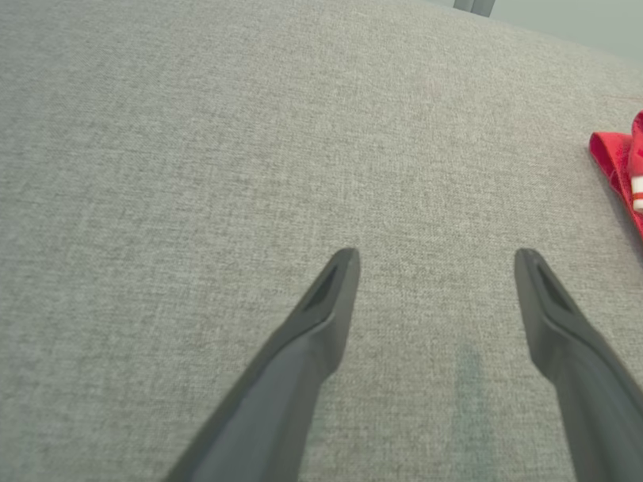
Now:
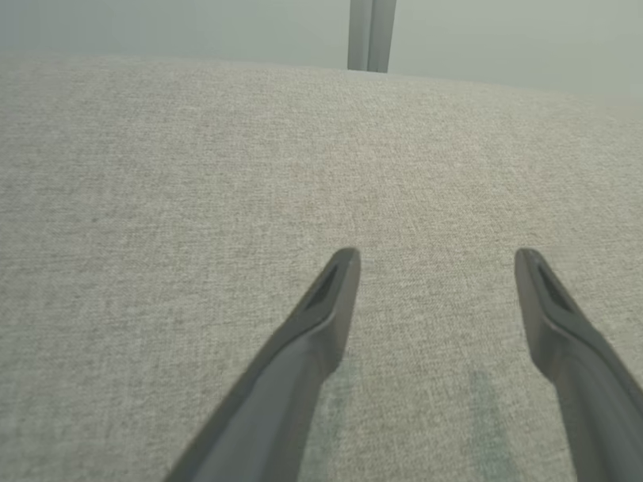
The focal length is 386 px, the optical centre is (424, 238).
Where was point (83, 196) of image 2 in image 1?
[299, 57]
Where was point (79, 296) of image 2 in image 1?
[311, 118]
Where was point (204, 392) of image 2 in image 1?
[401, 191]
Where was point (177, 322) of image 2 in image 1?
[378, 148]
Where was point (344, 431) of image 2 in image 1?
[491, 236]
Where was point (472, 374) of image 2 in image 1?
[579, 230]
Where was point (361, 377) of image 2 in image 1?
[502, 210]
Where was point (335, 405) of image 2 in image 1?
[485, 221]
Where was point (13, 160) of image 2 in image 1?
[242, 23]
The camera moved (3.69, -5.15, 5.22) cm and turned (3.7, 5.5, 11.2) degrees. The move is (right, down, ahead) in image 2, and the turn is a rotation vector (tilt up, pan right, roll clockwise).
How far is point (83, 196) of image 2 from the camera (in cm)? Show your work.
In image 1: (299, 57)
Lens distortion: too large to triangulate
Depth ≈ 15.6 cm
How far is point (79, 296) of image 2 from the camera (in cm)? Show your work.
In image 1: (311, 118)
Lens distortion: too large to triangulate
Depth ≈ 12.5 cm
